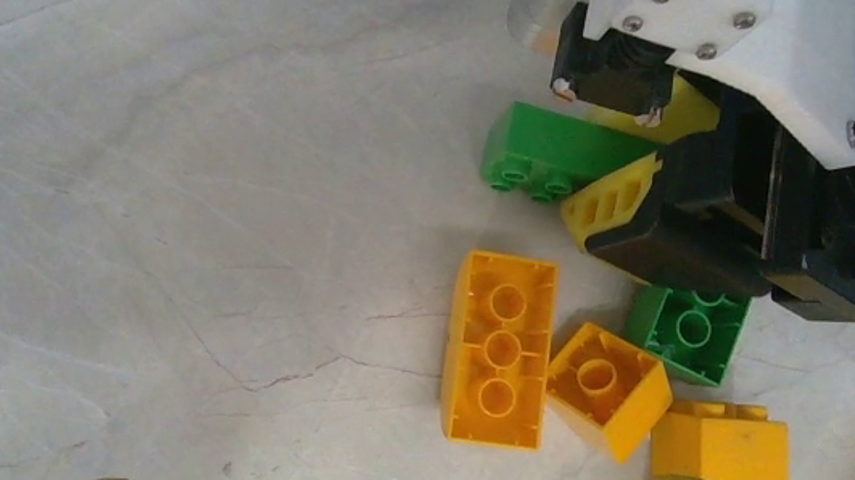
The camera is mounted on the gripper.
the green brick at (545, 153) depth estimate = 21.3 cm
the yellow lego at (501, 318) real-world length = 6.3 cm
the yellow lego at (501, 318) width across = 3.4 cm
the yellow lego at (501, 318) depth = 21.5 cm
